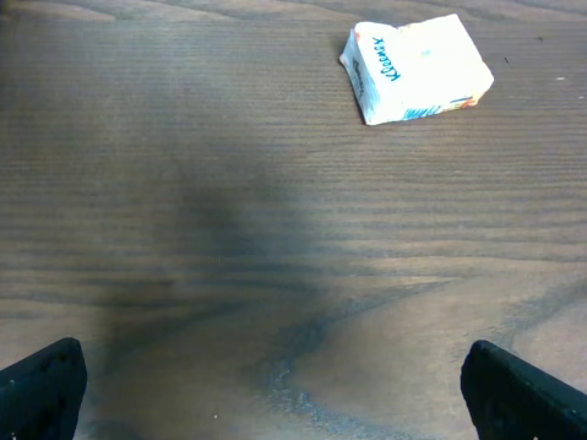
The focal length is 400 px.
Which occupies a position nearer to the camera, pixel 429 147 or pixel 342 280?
pixel 342 280

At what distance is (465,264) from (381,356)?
0.066 m

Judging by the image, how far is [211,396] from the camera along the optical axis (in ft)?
0.534

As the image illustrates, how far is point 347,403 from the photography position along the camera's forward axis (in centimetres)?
17.2

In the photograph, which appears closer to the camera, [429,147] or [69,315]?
[69,315]

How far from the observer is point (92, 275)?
17.2cm

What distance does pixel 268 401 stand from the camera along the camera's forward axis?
0.166 m

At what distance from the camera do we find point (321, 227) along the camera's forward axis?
20.1 centimetres

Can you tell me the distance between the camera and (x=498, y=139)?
24.3 centimetres

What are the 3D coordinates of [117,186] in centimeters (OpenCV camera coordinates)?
(-8.6, -1.6, 19.0)

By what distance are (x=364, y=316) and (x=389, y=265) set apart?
2.9 cm

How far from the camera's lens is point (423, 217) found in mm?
214

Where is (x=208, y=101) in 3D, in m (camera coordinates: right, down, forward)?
(-0.047, -0.066, 0.218)

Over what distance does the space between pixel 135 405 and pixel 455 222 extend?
0.177 m

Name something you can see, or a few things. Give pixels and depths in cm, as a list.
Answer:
- small Kleenex tissue pack [416,66]: 21.7 cm

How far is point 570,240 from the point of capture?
224 millimetres

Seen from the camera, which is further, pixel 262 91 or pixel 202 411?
pixel 262 91

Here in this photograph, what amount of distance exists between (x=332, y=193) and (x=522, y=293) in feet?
0.356
